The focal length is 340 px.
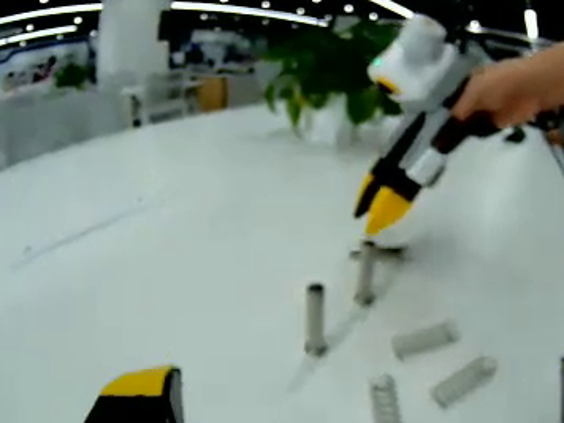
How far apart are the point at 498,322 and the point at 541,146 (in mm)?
1037

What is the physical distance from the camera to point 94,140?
0.91 meters

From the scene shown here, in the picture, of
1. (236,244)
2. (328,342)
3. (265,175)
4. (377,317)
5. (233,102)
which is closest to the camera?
(328,342)

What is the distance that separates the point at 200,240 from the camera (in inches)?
14.96

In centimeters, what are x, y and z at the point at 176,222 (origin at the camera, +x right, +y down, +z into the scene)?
(-13.7, 1.4, 41.9)

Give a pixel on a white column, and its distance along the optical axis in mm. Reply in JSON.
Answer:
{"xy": [135, 32], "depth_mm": 4499}

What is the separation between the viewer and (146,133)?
3.027 ft

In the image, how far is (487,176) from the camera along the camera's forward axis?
1.906 ft

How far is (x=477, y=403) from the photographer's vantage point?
0.17 meters

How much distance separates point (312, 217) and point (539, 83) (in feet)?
1.00

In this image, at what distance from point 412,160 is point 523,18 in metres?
6.20

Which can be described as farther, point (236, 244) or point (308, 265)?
point (236, 244)

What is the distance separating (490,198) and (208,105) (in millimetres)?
4249

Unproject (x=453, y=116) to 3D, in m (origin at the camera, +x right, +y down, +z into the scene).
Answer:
(0.143, -0.083, 0.252)

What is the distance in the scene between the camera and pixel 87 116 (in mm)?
917

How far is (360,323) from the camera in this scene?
0.25 m

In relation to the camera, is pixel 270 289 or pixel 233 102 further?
pixel 233 102

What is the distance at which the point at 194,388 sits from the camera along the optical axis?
7.84 inches
